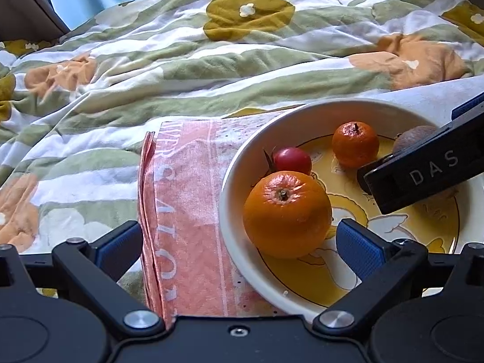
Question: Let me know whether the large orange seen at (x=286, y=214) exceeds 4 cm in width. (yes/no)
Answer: yes

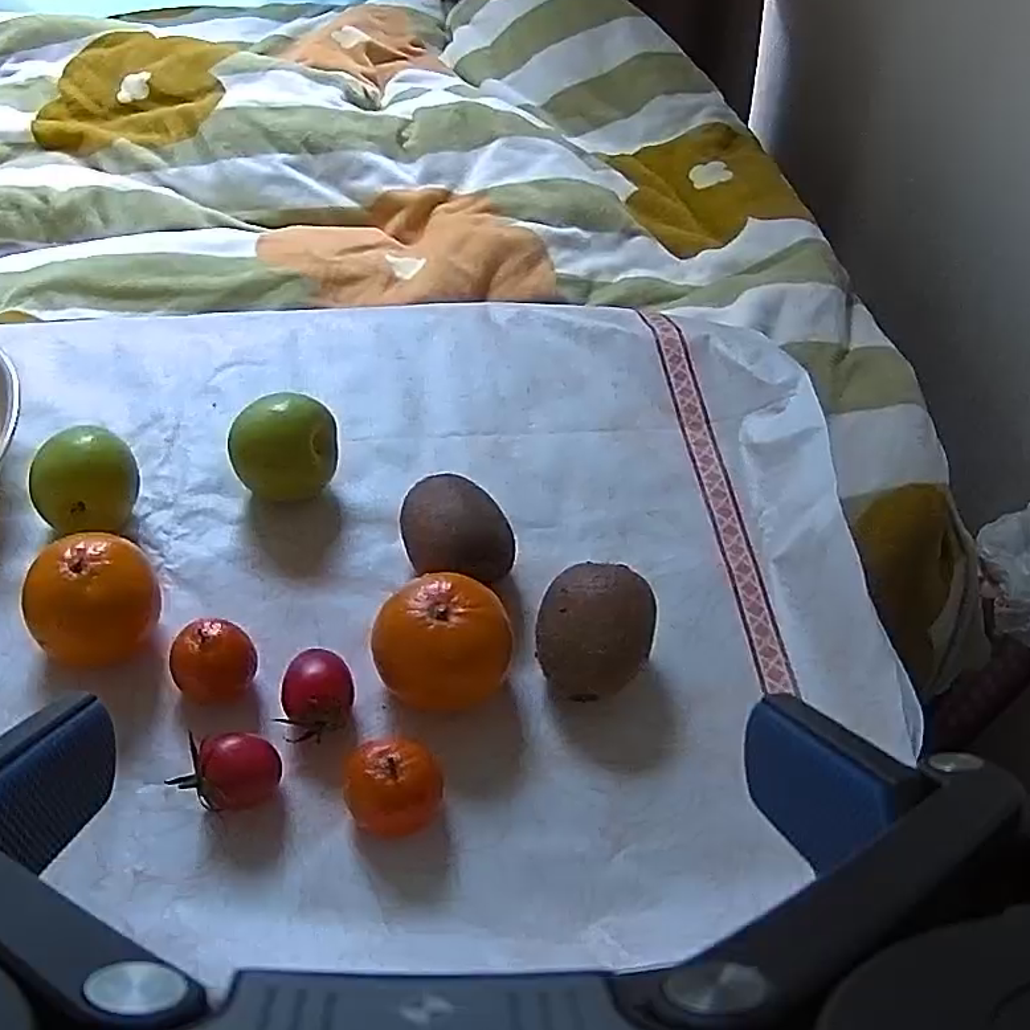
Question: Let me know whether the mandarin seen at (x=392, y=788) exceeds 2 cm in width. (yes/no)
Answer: yes

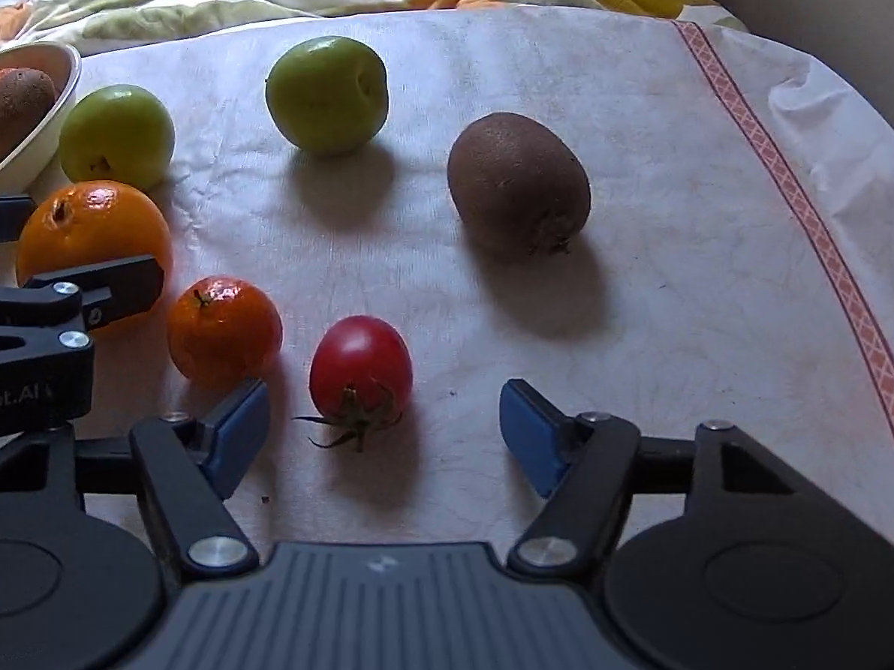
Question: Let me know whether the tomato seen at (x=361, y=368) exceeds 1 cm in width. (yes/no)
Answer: yes

